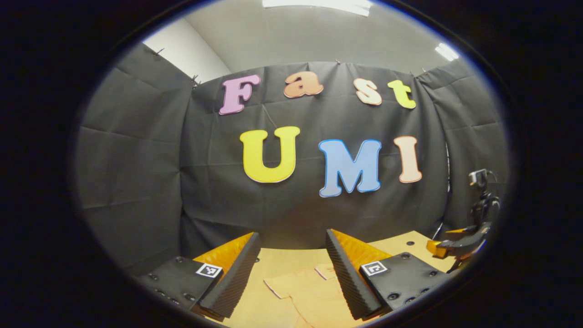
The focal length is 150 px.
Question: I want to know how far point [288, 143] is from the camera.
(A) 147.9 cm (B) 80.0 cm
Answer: (B) 80.0 cm

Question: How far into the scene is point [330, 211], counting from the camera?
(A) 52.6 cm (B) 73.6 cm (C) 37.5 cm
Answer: (B) 73.6 cm

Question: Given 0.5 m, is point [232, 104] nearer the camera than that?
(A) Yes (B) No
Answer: (B) No

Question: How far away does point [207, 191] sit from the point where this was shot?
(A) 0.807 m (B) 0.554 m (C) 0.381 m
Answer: (A) 0.807 m

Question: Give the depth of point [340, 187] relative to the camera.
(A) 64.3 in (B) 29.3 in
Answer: (B) 29.3 in

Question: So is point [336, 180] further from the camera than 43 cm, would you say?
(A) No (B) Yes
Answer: (B) Yes

